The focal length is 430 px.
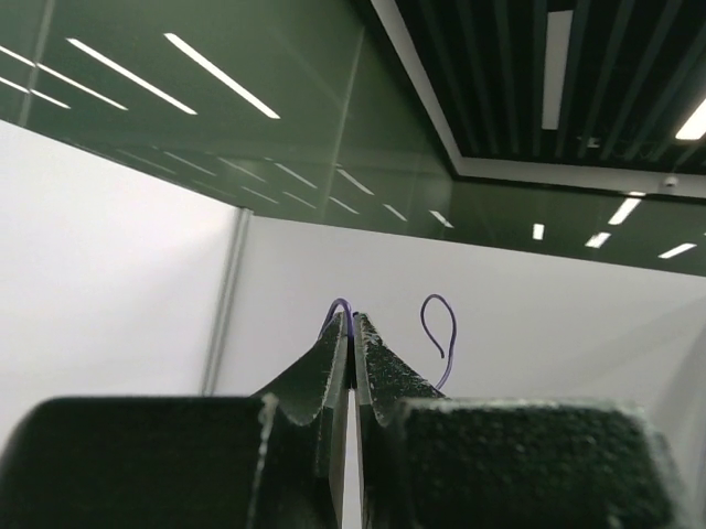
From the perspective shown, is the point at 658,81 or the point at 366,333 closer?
the point at 366,333

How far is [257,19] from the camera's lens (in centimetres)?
150.3

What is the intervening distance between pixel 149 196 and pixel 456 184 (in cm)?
337.3

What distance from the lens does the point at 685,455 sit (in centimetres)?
70.5

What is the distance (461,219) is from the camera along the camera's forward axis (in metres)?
3.863

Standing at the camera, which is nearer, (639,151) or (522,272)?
(522,272)

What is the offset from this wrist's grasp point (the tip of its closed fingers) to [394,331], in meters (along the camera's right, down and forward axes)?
(0.082, 0.109, 0.769)

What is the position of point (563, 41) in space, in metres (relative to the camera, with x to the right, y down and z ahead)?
(1.070, -1.193, 2.217)

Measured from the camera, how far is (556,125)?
305.6cm

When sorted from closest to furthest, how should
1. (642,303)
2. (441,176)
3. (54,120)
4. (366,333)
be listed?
(366,333) < (642,303) < (54,120) < (441,176)

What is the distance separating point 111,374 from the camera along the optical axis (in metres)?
0.848

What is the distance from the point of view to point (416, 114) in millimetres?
3019

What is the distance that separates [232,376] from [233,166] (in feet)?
2.465

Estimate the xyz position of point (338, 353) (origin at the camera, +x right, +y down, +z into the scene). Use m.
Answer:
(-0.004, 0.020, 0.105)

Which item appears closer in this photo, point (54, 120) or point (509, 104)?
point (54, 120)

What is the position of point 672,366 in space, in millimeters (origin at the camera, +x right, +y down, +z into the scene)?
(532, 160, 721)

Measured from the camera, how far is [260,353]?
105.4 centimetres

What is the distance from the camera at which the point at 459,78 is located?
9.171 feet

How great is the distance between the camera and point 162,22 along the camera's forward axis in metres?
1.159

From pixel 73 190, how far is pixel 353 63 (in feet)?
5.749

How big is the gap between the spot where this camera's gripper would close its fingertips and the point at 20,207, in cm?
74.3

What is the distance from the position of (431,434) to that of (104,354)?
946mm

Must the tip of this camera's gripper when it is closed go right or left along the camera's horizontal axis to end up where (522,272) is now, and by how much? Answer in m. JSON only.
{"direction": "right", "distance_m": 0.319}

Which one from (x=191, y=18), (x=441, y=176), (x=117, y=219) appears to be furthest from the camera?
(x=441, y=176)

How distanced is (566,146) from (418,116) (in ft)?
3.961

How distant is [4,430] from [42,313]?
0.631 ft

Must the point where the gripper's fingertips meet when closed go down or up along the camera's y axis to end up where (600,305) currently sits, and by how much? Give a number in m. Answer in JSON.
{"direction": "down", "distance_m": 0.045}
